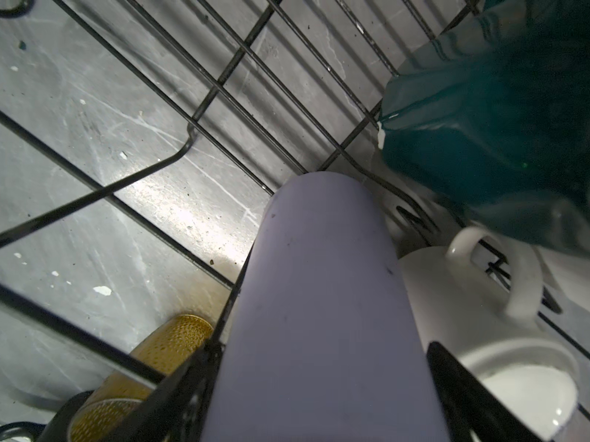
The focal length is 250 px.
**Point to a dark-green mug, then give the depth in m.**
522,133, 0.06m

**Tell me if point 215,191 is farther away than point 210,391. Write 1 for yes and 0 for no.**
1

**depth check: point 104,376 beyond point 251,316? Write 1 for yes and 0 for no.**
1

